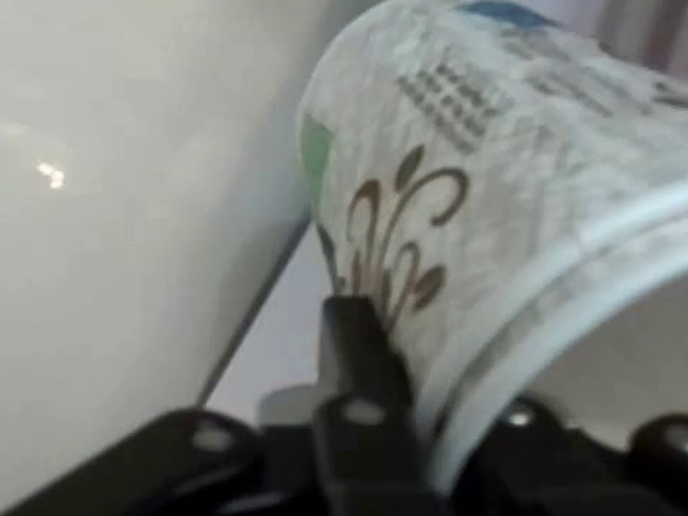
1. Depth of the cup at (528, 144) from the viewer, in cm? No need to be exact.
That's 15 cm.
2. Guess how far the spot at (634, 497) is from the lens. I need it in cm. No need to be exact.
Roughly 11 cm.
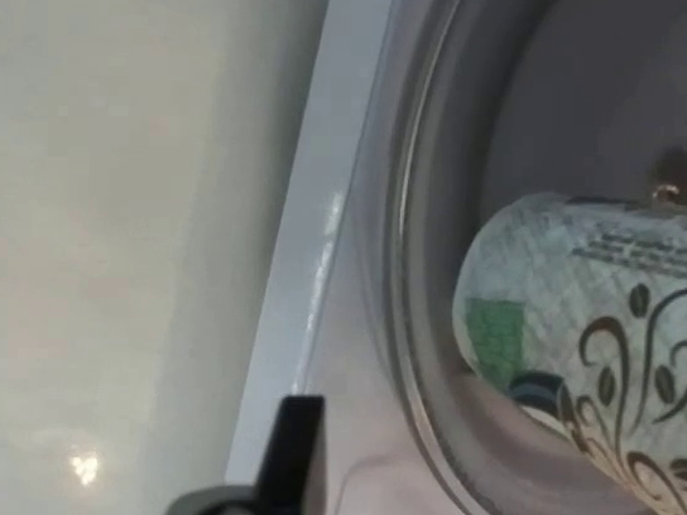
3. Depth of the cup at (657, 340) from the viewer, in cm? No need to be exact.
That's 19 cm.
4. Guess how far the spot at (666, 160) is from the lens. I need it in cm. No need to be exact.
Roughly 31 cm.
